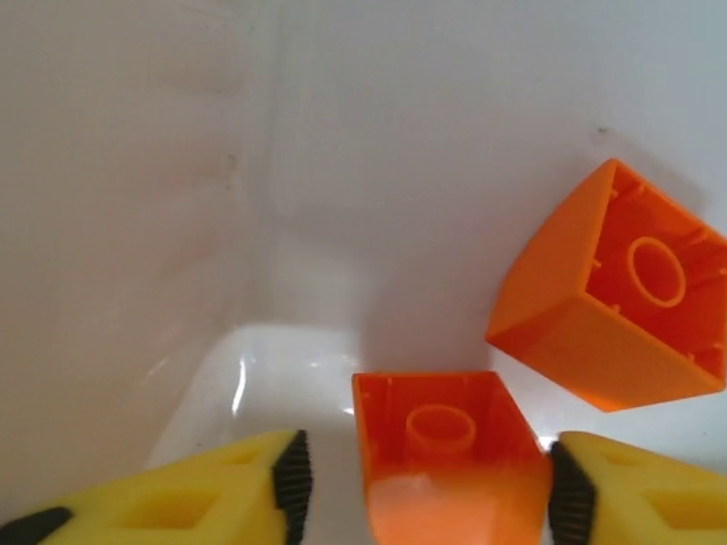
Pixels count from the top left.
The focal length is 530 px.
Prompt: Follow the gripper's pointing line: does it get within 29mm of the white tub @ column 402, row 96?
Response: No.

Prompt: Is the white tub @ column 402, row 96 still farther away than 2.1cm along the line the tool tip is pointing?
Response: Yes.

